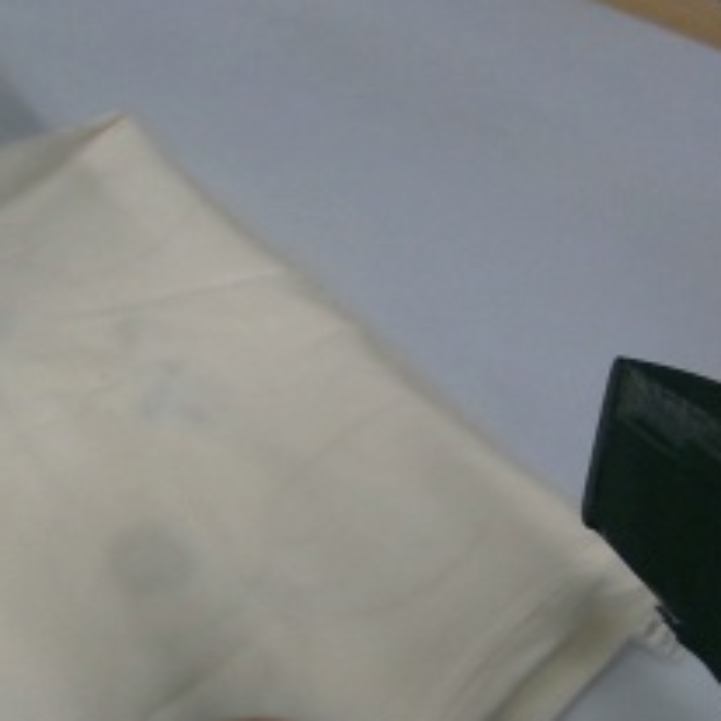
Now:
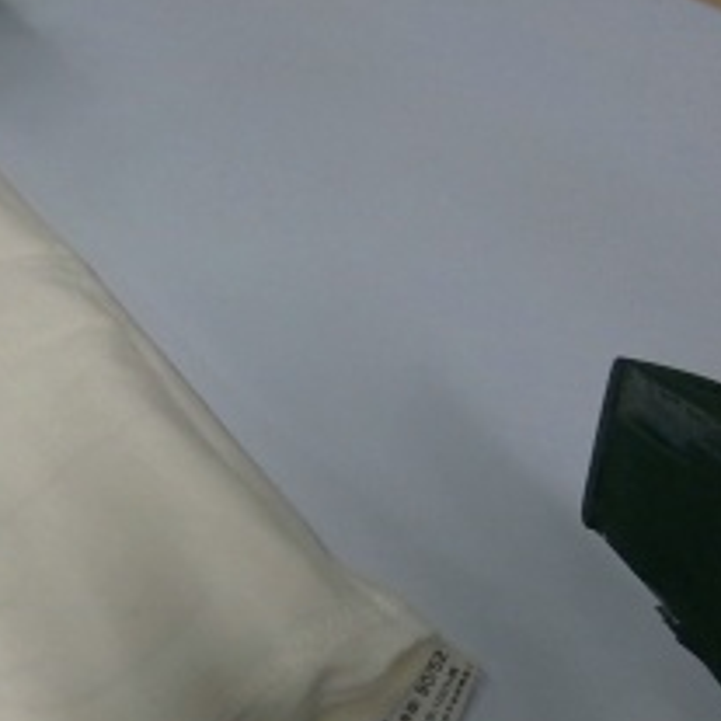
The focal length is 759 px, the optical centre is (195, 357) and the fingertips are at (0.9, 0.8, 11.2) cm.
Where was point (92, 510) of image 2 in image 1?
[368, 469]
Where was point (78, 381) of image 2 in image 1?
[341, 371]
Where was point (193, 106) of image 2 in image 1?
[390, 160]
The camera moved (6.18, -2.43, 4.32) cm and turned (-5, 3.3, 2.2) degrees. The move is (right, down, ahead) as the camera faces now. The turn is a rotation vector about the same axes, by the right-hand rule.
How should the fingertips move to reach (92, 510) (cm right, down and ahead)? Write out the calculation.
Same point in image 1: (368, 469)
Lens distortion: small
Corrected for the turn = (368, 469) rotated by (5, -3.3, -2.2) degrees = (324, 395)
Parallax in x = 324 - 92 = 232 px
Pixels from centre = 324 - 195 = 129 px
Depth = (focal length * move right - pixels from centre * move ahead) / parallax = (759 * 6.18 - 129 * 4.32) / 232 = (4690.62 - 557.28) / 232 = 4133.34 / 232 = 17.8 cm
Right of the camera = (x - centre x) * depth / focal length = (92 - 195) * 17.8 / 759 = -2.4 cm
Down from the camera = (y - centre y) * depth / focal length = (510 - 357) * 17.8 / 759 = 3.6 cm
Offset = (right, down, depth) - fingertips = (-2.4, 3.6, 17.8) - (0.9, 0.8, 11.2) = (-3.3, 2.8, 6.6) cm
Between the fingers? no
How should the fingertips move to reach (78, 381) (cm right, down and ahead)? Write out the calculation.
Same point in image 1: (341, 371)
Lens distortion: small
Corrected for the turn = (341, 371) rotated by (5, -3.3, -2.2) degrees = (296, 300)
Parallax in x = 296 - 78 = 218 px
Pixels from centre = 296 - 195 = 101 px
Depth = (focal length * move right - pixels from centre * move ahead) / parallax = (759 * 6.18 - 101 * 4.32) / 218 = (4690.62 - 436.32) / 218 = 4254.3 / 218 = 19.5 cm
Right of the camera = (x - centre x) * depth / focal length = (78 - 195) * 19.5 / 759 = -3.0 cm
Down from the camera = (y - centre y) * depth / focal length = (381 - 357) * 19.5 / 759 = 0.6 cm
Offset = (right, down, depth) - fingertips = (-3.0, 0.6, 19.5) - (0.9, 0.8, 11.2) = (-3.9, -0.2, 8.3) cm
Between the fingers? no
